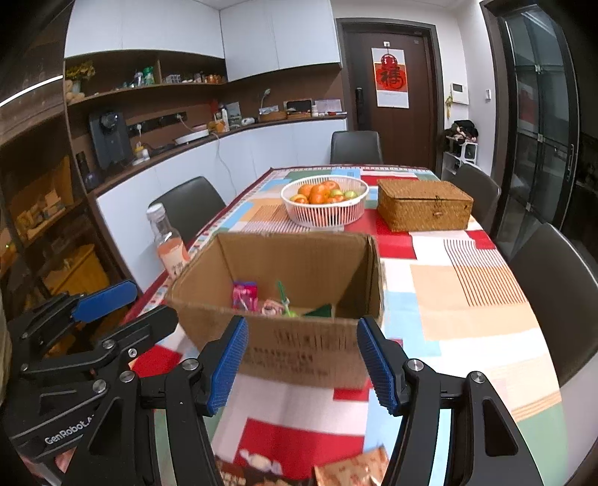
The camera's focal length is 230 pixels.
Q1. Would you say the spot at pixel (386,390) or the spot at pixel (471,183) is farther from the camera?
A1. spot at pixel (471,183)

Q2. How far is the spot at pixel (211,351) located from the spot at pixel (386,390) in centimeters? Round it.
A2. 7

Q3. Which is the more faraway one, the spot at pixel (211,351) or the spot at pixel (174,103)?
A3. spot at pixel (174,103)

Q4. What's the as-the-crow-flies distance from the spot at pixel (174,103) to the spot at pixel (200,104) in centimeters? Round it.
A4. 38

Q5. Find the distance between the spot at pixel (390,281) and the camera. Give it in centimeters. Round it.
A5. 42

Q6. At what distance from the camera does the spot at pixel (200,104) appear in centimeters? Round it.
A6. 169

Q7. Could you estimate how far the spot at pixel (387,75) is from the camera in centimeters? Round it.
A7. 163

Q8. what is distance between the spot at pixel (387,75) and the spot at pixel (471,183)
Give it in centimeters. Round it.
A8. 180

